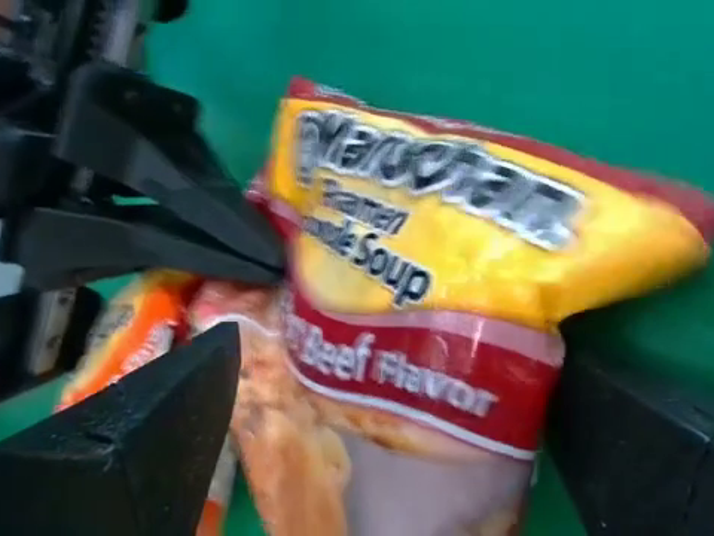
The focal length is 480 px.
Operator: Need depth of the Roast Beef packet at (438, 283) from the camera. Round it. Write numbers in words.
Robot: nine centimetres
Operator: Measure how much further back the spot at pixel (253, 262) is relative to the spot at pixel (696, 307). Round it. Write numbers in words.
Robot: five centimetres
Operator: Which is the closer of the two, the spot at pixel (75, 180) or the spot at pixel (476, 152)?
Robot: the spot at pixel (476, 152)
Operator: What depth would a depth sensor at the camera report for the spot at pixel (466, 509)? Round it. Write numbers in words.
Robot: nine centimetres
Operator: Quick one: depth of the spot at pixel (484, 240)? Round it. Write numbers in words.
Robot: nine centimetres
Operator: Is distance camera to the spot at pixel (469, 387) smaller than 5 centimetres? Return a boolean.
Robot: false
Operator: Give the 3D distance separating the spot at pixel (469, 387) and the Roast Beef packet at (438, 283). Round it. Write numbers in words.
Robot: two centimetres
